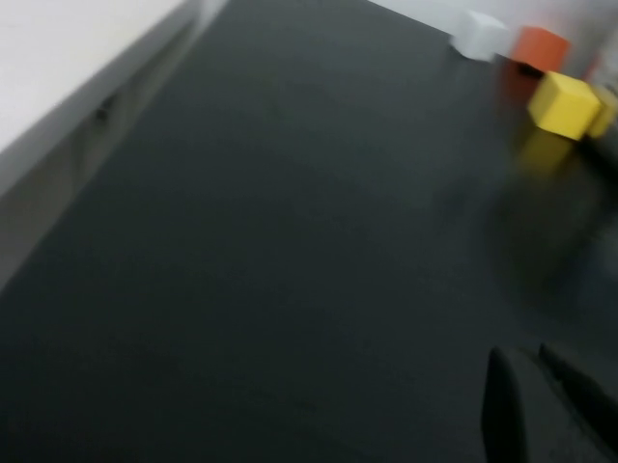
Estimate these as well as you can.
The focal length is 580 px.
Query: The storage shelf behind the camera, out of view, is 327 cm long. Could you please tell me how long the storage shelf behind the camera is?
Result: The storage shelf is 327 cm long.
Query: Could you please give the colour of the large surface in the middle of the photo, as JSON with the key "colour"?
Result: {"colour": "black"}
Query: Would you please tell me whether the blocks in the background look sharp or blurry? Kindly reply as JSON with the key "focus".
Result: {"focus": "blurry"}
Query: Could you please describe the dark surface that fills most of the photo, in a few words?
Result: Smooth, dark and slightly reflective
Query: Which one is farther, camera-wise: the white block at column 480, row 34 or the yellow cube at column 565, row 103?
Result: white block
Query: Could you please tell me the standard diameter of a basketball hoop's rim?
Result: 18 inches (about 46 cm)
